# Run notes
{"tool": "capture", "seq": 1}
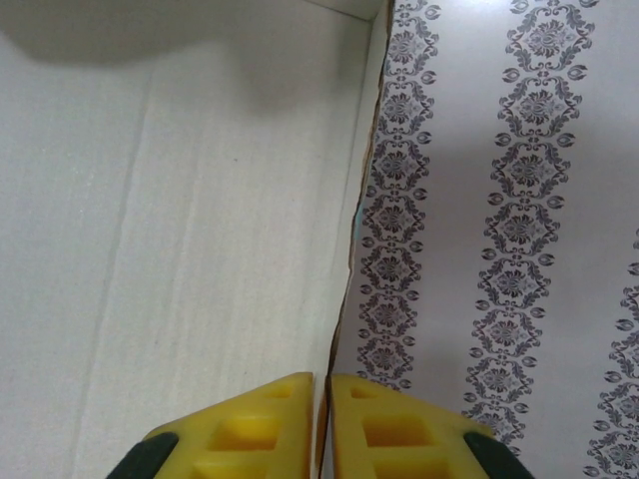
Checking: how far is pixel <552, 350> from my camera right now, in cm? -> Approximately 42.2 centimetres.
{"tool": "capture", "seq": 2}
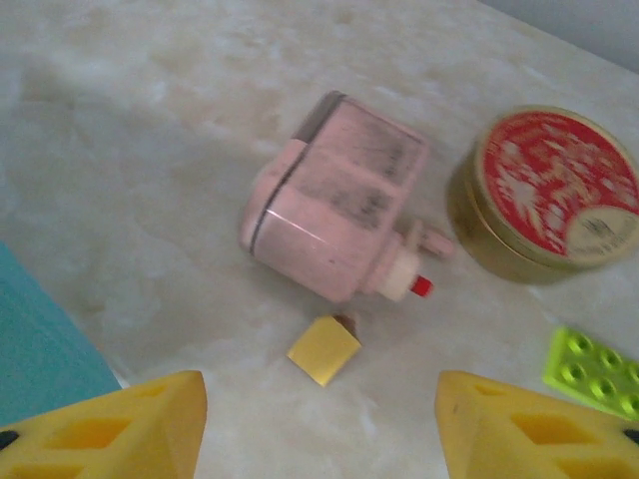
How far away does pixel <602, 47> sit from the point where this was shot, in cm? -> Approximately 32.1 centimetres.
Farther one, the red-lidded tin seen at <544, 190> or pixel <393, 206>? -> The red-lidded tin seen at <544, 190>.
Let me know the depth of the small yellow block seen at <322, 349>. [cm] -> Approximately 19.1 centimetres.
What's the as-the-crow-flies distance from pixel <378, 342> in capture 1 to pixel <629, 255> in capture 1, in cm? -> Approximately 27.7 centimetres.
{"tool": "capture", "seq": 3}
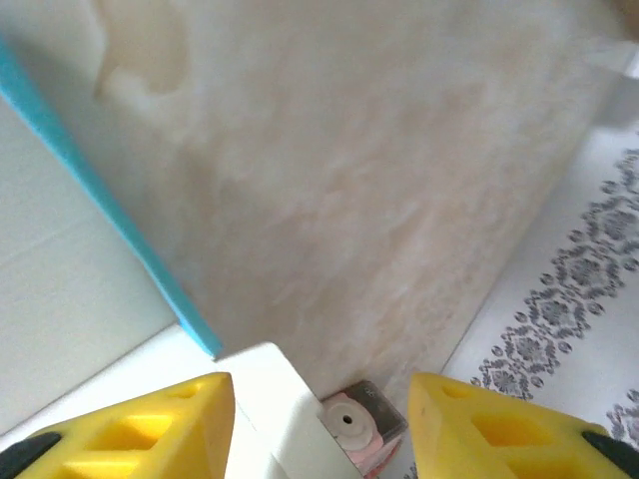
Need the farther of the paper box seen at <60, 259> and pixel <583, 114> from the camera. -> Pixel <583, 114>.
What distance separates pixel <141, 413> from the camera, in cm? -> Approximately 7.0 centimetres.
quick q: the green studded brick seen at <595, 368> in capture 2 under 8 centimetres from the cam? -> No.
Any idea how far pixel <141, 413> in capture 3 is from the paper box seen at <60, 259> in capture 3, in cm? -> Approximately 8.4 centimetres.
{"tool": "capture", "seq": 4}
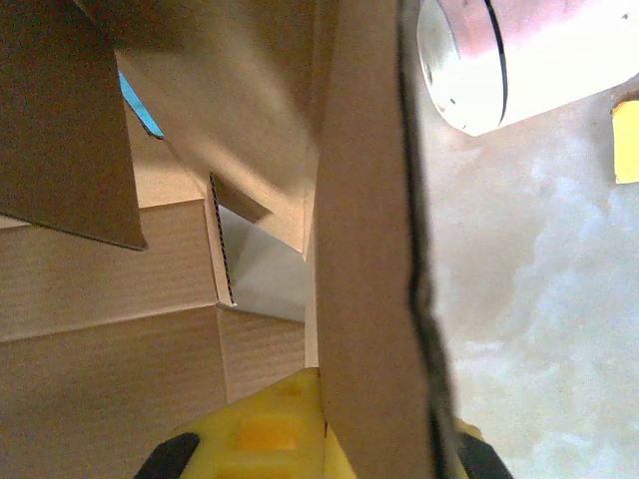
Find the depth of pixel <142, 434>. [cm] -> Approximately 17.1 centimetres.
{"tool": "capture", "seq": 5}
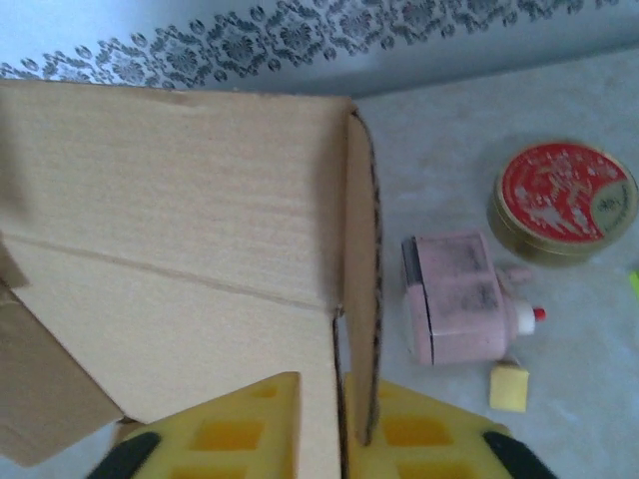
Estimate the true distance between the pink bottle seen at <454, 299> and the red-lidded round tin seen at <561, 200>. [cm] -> Approximately 12.2 centimetres.
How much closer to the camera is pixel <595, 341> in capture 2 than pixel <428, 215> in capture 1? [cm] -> 22.8 centimetres.
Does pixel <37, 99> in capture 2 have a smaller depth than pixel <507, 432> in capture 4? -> No.
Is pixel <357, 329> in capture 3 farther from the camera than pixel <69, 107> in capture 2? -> Yes.
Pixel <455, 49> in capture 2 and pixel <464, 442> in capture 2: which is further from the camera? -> Pixel <455, 49> in capture 2.
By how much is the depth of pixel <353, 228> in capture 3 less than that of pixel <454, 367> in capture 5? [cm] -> 6.4 centimetres.
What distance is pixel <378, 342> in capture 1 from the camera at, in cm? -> Approximately 49.0 centimetres.
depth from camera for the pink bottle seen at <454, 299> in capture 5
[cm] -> Approximately 25.7 centimetres.
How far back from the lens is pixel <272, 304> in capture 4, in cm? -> Approximately 17.1 centimetres.
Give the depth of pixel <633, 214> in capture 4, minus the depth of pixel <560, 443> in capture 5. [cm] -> -11.6 centimetres.
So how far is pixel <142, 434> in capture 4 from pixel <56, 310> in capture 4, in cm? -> Approximately 6.7 centimetres.
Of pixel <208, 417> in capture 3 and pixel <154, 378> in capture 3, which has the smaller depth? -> Pixel <208, 417> in capture 3.
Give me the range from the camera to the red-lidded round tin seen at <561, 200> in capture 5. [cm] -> Approximately 29.3 centimetres.
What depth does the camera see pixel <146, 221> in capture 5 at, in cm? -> Approximately 11.0 centimetres.
